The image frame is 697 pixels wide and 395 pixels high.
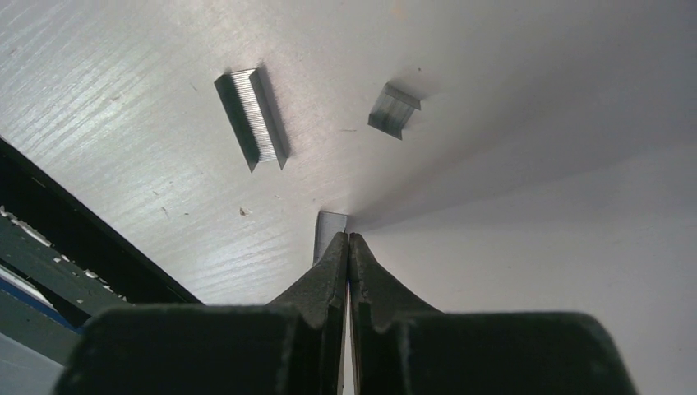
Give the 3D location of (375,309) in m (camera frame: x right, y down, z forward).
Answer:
(0.005, 0.023, 0.072)

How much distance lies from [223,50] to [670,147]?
15.1cm

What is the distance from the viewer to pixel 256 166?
140 mm

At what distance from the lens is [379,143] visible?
0.419 feet

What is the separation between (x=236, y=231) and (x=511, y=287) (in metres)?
0.133

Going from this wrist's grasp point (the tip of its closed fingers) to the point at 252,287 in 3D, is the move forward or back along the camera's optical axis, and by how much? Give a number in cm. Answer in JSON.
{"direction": "forward", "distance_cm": 4.1}

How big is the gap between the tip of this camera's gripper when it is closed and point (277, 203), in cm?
3.3

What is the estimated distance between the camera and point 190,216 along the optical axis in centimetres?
16.1

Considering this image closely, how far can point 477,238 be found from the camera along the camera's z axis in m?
0.151

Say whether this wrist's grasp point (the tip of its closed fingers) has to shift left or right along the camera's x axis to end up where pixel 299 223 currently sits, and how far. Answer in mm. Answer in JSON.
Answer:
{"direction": "left", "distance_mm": 21}

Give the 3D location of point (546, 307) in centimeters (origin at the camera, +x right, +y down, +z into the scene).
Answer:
(9.6, 5.4, 17.4)

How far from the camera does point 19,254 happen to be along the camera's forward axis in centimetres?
19.0

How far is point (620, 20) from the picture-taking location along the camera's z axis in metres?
0.096

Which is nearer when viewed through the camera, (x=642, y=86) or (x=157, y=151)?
(x=642, y=86)

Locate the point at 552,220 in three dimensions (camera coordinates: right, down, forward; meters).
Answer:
(0.081, 0.009, 0.141)

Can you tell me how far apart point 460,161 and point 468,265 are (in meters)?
0.057

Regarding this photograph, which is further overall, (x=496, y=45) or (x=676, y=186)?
(x=676, y=186)

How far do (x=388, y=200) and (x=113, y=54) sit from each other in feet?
0.360

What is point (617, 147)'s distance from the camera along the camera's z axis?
0.119 meters

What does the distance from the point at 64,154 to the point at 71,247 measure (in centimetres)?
6.6

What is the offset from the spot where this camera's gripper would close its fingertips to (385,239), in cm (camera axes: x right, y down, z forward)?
(1.7, 0.1, 0.7)

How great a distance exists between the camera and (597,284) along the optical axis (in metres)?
0.160

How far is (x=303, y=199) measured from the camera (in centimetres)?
14.8

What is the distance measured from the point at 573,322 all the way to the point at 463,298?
0.498 ft

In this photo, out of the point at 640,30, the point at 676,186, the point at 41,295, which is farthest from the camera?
the point at 41,295

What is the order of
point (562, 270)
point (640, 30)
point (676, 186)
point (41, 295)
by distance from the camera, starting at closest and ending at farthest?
point (640, 30) → point (676, 186) → point (562, 270) → point (41, 295)

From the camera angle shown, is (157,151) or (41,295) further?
(41,295)
